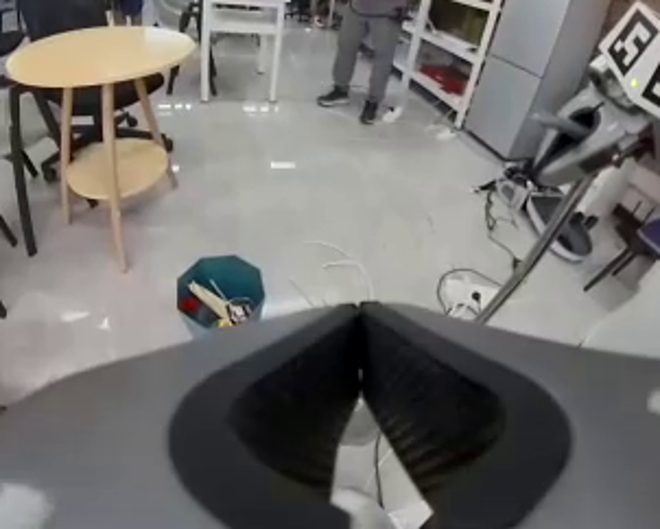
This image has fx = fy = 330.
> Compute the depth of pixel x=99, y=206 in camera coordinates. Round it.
1.3 meters
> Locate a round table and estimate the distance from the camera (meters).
x=97, y=57, 0.7 meters
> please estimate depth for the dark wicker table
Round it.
I can't answer that: there isn't a dark wicker table in the photo.
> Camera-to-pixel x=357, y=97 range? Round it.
2.5 meters
